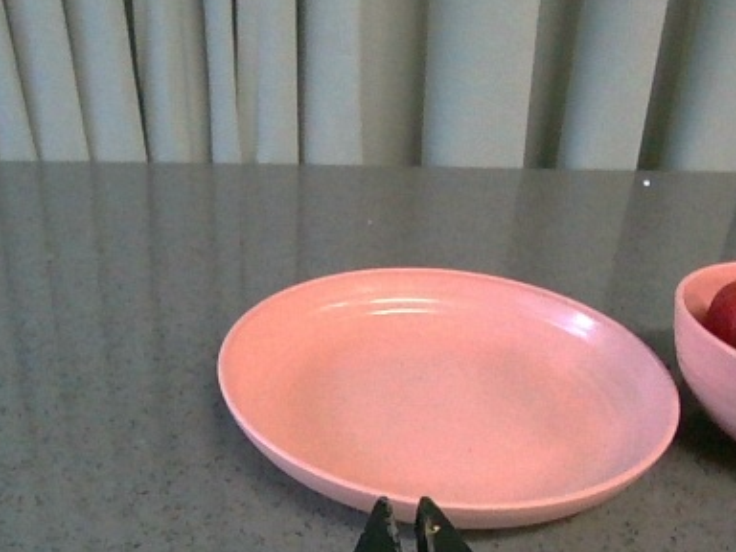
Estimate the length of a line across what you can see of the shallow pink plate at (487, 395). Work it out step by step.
Physical size ≈ 18.5 cm
Opposite edges: (219, 367), (676, 426)
Size in the image = √((676 - 219)² + (426 - 367)²) = 461 px
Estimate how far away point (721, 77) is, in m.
0.672
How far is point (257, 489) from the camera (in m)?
0.300
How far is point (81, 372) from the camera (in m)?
0.380
